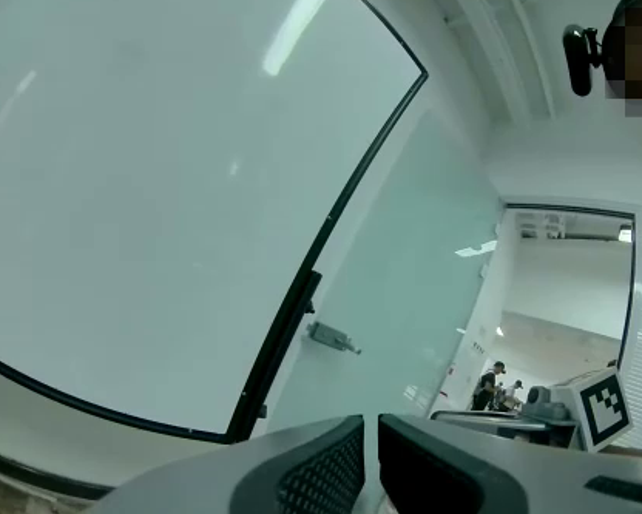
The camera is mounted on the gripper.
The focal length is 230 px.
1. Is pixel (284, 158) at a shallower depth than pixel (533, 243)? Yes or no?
yes
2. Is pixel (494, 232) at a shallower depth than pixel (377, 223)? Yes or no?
no
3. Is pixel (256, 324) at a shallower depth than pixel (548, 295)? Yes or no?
yes
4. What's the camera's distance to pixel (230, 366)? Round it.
It's about 33 cm away.
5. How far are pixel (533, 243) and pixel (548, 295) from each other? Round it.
Straight line: 83 cm.
